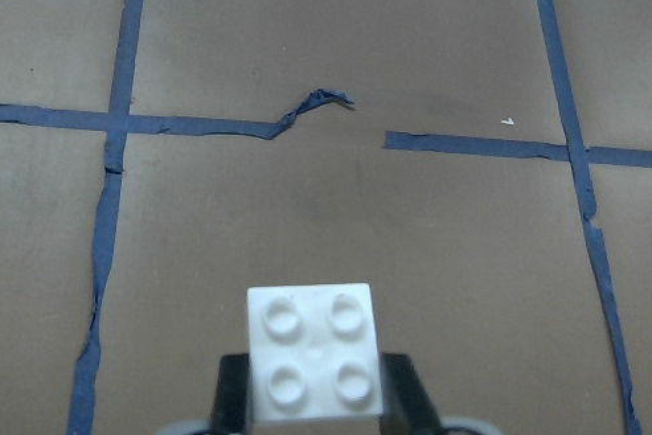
Find the true width of the block.
Answer:
3.0 cm.
Say the depth of the block.
Answer:
14.7 cm.
